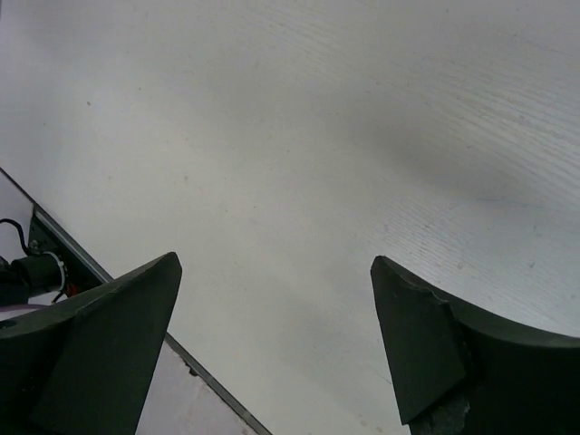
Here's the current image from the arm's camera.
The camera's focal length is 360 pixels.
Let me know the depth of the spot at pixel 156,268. I'd estimate 12.5cm.
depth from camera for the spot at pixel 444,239 Close to 28.2cm.
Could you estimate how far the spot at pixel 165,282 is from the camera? 13.4cm from the camera.
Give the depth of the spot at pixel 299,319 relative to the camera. Approximately 36.2cm.
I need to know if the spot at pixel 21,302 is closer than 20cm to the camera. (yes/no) no
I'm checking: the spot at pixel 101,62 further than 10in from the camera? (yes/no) yes
